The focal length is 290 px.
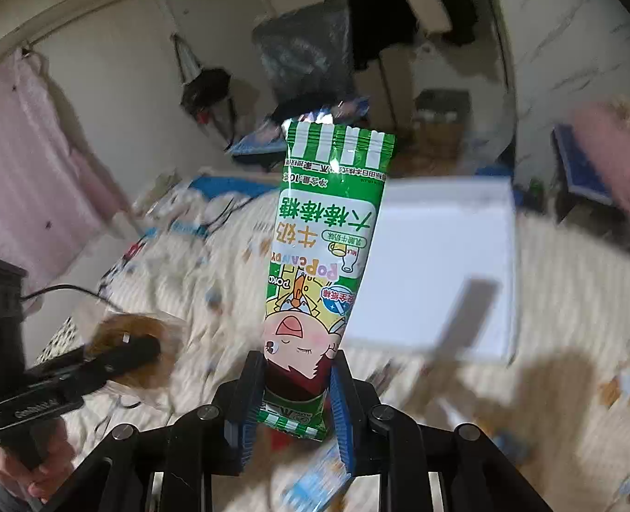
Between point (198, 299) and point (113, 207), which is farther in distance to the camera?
point (113, 207)

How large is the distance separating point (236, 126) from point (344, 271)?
4.900ft

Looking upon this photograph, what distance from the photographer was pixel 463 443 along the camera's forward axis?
0.055m

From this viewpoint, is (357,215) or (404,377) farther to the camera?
(404,377)

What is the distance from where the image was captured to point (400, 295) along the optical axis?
0.277 meters

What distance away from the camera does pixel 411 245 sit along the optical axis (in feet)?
0.975

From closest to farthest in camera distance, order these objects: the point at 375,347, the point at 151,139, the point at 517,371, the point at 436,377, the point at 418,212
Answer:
the point at 517,371 < the point at 436,377 < the point at 375,347 < the point at 418,212 < the point at 151,139

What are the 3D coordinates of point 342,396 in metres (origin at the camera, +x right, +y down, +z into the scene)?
(0.009, 0.044, 0.082)

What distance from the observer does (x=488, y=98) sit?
0.869 m

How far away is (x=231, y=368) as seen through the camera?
353 mm

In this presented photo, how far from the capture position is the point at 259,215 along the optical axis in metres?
0.454

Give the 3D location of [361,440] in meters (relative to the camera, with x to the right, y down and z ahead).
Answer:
(0.013, 0.048, 0.064)

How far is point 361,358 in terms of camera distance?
0.869ft

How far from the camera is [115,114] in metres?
1.159

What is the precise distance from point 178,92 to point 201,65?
21.70 inches

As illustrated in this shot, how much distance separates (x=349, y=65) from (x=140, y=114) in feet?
3.987

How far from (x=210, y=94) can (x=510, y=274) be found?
139.0 cm

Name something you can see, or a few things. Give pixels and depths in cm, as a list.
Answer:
- long green candy packet (323, 251): 9.2 cm
- box (441, 264): 26.8 cm
- blue snack packet (316, 482): 19.7 cm
